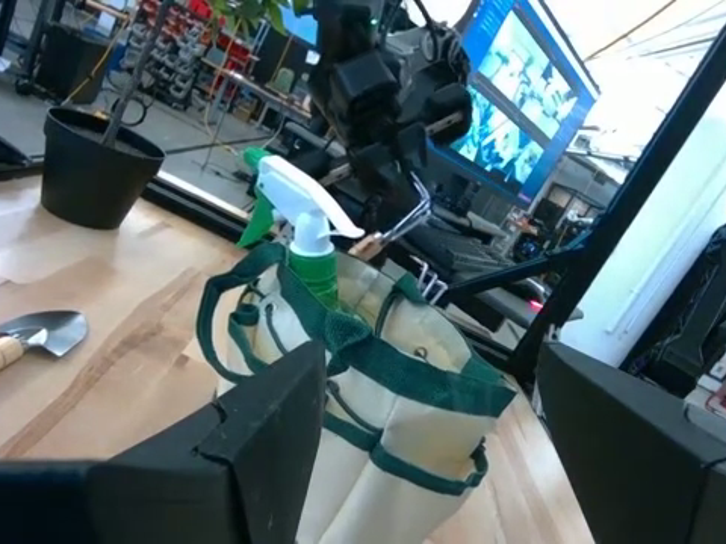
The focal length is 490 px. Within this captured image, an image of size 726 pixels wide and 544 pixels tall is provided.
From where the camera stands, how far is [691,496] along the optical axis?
0.059 m

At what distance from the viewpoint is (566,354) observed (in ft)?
0.310

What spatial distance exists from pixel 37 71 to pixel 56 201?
3.531 metres

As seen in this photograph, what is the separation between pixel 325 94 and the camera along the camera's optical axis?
0.444 meters

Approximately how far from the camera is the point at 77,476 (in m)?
0.035

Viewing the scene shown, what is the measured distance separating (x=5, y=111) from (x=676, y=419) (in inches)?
142.95

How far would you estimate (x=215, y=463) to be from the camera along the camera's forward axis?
5.8 centimetres

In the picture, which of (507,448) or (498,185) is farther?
(498,185)

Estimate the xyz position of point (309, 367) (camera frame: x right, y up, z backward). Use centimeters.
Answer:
(-1.0, -1.8, -9.0)

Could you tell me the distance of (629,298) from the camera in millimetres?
3618

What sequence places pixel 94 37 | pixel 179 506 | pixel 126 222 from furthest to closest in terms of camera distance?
pixel 94 37 > pixel 126 222 > pixel 179 506

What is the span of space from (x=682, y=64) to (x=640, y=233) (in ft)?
5.062

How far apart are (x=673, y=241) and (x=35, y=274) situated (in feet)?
12.972

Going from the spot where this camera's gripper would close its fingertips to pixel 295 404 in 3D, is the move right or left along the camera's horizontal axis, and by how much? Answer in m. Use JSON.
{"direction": "left", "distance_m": 0.027}

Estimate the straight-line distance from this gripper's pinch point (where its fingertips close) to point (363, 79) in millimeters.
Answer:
359

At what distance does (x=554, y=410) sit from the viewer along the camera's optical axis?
9.5 cm

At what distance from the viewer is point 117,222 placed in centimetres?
54.5

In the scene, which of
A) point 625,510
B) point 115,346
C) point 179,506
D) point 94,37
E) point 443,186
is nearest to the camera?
point 179,506

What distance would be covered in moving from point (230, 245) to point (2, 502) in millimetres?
637

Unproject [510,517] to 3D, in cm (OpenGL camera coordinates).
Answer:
(12.1, -20.2, -39.2)

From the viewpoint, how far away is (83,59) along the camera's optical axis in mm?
3367

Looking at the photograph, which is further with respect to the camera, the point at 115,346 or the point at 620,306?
the point at 620,306

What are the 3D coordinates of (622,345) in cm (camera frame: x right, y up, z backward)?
(199.5, -56.4, -363.9)

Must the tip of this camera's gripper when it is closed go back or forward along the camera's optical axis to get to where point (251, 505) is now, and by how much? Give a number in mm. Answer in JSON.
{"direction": "back", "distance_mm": 44}

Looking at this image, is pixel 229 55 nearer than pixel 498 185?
No

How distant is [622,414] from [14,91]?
13.282 feet

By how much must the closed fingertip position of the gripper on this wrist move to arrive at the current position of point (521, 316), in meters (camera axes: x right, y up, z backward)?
(0.259, -0.058, -0.729)
